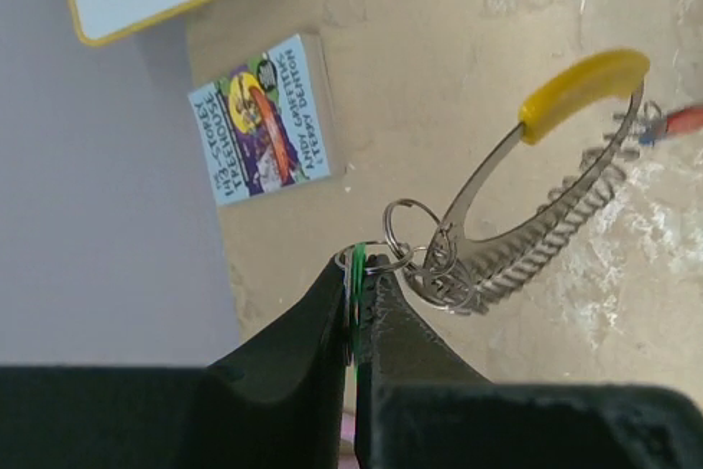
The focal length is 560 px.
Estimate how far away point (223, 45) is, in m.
0.621
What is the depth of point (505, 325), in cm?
41.3
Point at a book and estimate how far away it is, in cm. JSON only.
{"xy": [265, 115], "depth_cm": 54.9}
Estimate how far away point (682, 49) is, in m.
0.319
